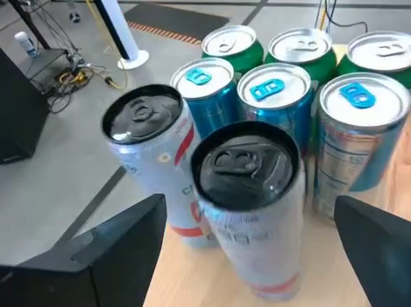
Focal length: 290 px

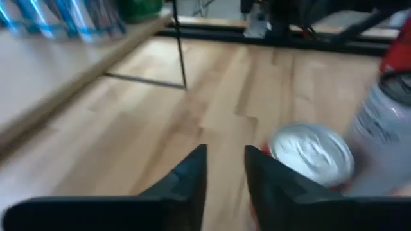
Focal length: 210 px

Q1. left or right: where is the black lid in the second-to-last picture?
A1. left

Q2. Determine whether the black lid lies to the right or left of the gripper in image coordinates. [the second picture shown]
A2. right

